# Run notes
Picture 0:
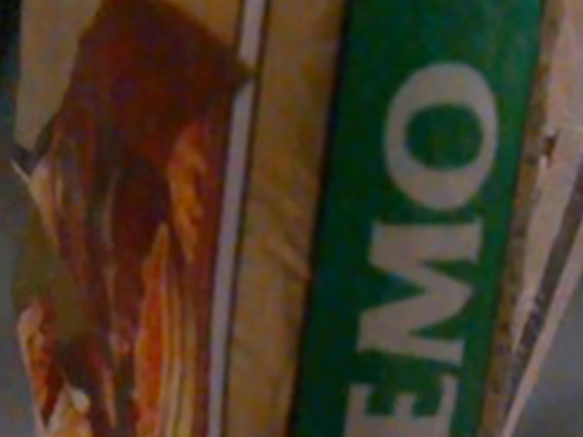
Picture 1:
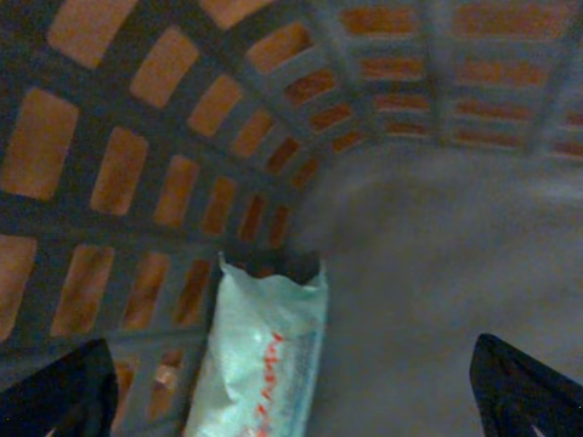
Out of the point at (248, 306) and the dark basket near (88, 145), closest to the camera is the dark basket near (88, 145).
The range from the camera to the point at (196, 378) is 16 centimetres.
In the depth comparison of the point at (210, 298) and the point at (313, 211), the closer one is the point at (210, 298).
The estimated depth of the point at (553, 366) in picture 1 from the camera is 16 centimetres.
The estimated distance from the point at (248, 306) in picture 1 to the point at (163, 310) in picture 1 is 3 centimetres.
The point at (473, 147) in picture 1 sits 17 centimetres from the camera.
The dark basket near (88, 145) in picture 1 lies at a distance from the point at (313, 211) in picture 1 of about 12 centimetres.
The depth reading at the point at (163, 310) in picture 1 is 15 centimetres.
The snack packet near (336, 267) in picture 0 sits 6 centimetres from the camera.
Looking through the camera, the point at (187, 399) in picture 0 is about 6 centimetres away.
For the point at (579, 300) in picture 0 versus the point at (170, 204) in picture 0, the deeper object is the point at (579, 300) in picture 0.
